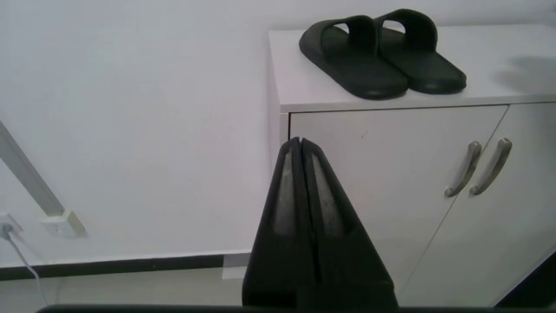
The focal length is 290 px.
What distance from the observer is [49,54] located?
471 mm

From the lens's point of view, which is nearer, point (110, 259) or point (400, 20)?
point (400, 20)

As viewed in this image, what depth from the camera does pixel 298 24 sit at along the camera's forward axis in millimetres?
478

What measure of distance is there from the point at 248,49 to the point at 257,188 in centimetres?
32.1

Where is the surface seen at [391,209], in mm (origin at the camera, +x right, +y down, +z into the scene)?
(153, 65, 375)

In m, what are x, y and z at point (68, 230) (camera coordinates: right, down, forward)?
(-0.509, 0.172, 0.681)

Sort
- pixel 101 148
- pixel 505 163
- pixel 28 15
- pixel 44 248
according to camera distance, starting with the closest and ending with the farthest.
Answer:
pixel 505 163
pixel 28 15
pixel 101 148
pixel 44 248

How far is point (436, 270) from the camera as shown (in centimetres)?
48.7

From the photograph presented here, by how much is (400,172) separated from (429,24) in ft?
0.60

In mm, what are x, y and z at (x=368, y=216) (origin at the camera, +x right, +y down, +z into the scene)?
(124, 76, 379)

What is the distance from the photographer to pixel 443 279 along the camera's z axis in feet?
1.67

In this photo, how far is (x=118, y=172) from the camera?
0.62 m

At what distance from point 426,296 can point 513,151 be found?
353mm

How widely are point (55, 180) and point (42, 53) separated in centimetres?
28.5

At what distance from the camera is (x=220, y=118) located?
1.849 feet

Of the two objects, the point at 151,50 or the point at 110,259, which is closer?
the point at 151,50

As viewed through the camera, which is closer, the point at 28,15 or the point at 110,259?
the point at 28,15

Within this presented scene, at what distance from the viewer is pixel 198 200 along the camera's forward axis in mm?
688

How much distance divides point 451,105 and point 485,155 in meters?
0.09

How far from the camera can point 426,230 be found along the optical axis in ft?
1.35

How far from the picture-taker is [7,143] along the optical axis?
552mm

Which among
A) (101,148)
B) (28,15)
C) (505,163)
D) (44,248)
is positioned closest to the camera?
(505,163)

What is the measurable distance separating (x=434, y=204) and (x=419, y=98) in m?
0.17
